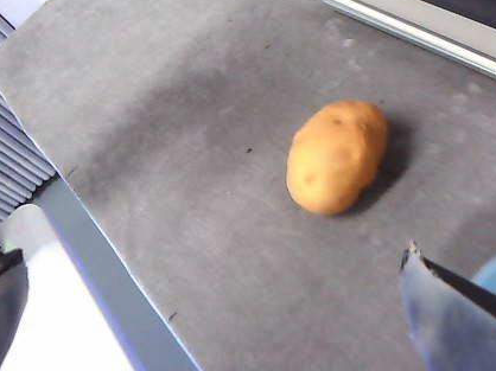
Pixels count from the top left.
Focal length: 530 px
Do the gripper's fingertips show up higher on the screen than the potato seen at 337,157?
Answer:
No.
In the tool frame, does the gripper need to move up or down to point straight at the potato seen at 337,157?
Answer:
Move down.
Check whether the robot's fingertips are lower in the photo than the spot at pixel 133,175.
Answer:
Yes.
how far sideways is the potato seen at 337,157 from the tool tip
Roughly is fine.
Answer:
Just about 9cm to the right.
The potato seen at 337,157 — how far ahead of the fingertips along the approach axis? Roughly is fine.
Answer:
About 24cm, forward only.
